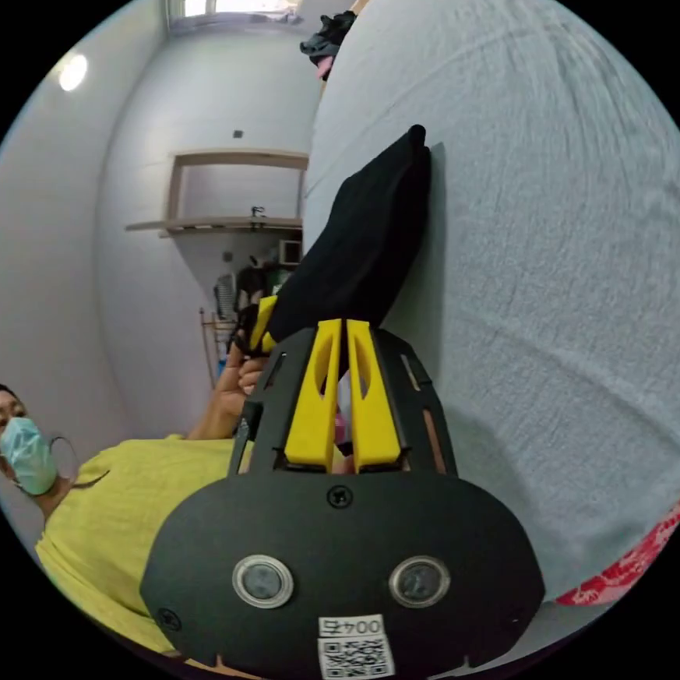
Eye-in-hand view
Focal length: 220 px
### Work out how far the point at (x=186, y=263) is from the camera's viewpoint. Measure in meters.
2.20

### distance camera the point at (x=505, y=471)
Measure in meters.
0.14

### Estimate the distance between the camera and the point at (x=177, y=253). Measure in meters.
2.10

